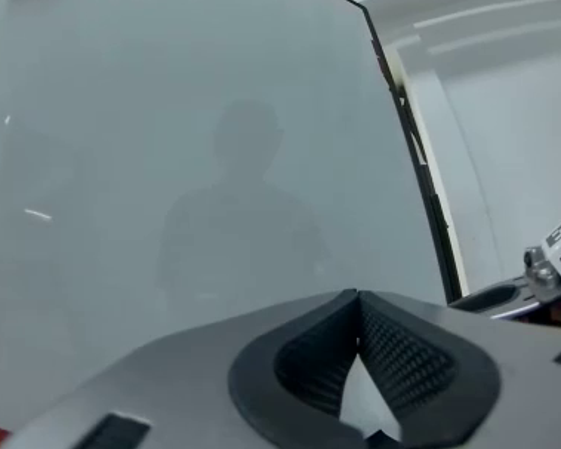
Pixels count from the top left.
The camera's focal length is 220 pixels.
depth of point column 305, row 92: 29.3 cm
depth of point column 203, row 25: 25.2 cm
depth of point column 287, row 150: 26.8 cm
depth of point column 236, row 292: 22.4 cm
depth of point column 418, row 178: 34.5 cm
